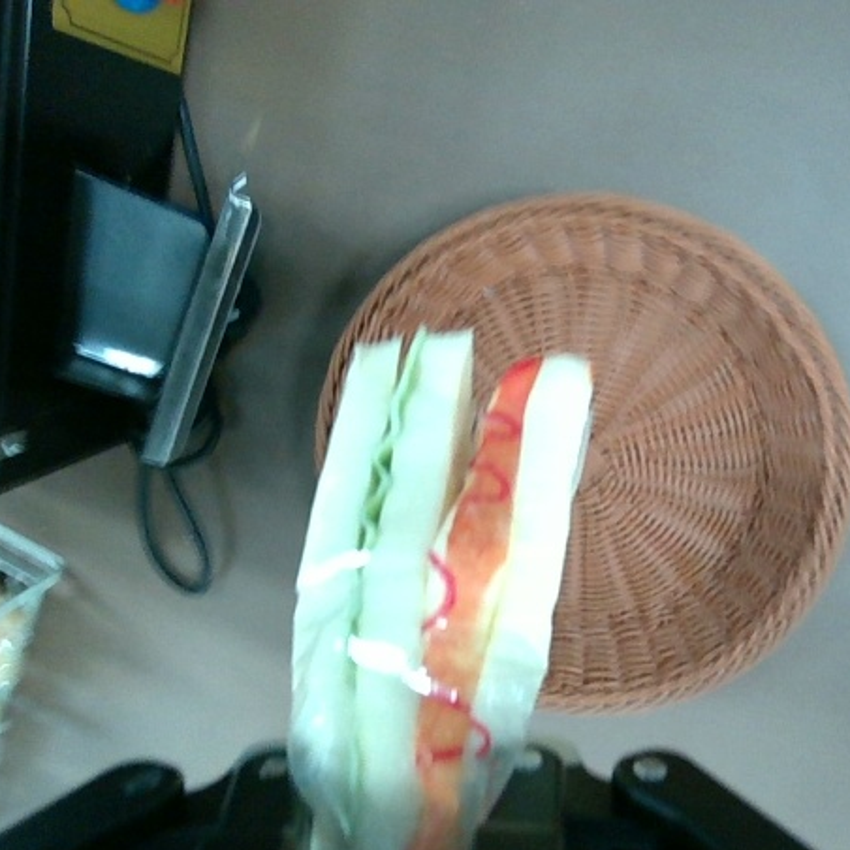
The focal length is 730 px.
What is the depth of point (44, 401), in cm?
38.1
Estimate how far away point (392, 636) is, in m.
0.113
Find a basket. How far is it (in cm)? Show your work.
Pixel: (713, 506)
Endpoints: (429, 240), (788, 629)
Span in the image = sqrt((788 - 429)^2 + (629 - 240)^2) = 529 px
Physical span ≈ 28.1 cm
Depth = focal length * physical span / span in the image = 730 * 28.1 / 529 = 38.8 cm
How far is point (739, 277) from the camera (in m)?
0.351
